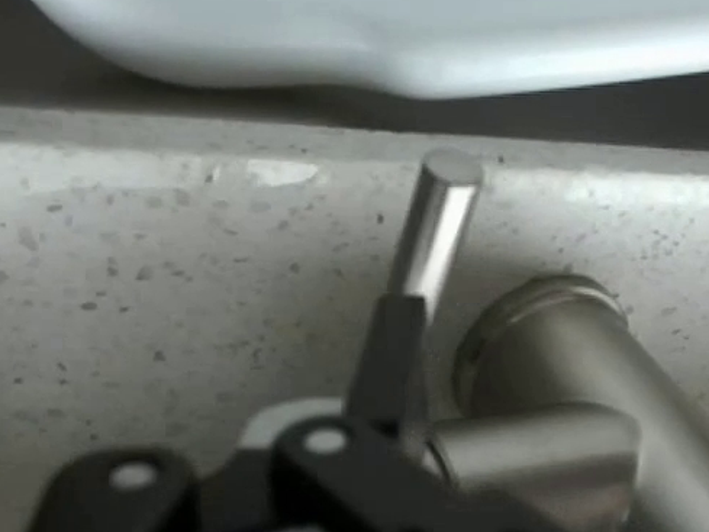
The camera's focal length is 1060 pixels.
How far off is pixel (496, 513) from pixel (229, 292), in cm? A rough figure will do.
16 cm

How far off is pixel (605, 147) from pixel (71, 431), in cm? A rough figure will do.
15 cm

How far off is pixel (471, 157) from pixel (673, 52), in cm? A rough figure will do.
7 cm

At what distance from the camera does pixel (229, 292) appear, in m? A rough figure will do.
0.25 m

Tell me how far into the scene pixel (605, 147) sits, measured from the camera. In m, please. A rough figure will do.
0.28 m

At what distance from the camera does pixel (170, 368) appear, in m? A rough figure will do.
0.26 m

